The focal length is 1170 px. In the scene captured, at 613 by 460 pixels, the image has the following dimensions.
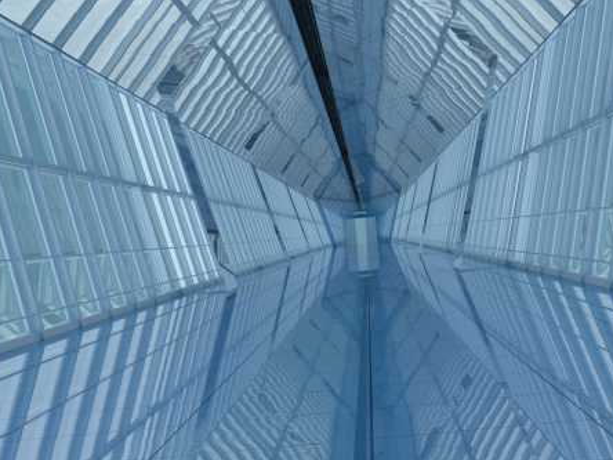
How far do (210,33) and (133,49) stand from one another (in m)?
3.20

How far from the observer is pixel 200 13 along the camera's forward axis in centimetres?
1545

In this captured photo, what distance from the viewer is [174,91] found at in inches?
1051

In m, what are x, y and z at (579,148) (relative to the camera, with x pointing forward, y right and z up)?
(19.00, 4.31, 1.24)

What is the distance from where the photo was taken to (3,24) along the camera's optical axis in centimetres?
1841

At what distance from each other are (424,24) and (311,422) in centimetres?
1236

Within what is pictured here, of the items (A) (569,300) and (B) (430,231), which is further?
(B) (430,231)

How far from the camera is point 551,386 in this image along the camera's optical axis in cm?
708

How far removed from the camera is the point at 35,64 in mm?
19435

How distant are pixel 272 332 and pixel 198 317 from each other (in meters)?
4.26

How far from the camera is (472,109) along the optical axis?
3888 centimetres

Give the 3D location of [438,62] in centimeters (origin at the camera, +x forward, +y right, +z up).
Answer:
(2361, 263, 321)

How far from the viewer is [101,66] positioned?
2334cm

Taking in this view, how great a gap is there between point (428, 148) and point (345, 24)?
38.6 meters

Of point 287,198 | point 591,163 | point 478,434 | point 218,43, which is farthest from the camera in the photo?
point 287,198

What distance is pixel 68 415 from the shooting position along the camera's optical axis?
7.84m

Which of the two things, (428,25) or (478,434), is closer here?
(478,434)

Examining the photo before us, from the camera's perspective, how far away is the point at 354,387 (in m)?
7.86

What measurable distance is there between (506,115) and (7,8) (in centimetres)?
1208

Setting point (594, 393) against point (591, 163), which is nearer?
point (594, 393)

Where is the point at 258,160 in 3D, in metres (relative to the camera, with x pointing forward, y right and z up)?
(54.22, -2.14, 3.03)

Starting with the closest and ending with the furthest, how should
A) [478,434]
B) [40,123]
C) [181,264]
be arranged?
[478,434]
[181,264]
[40,123]

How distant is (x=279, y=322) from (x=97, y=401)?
6.19 m
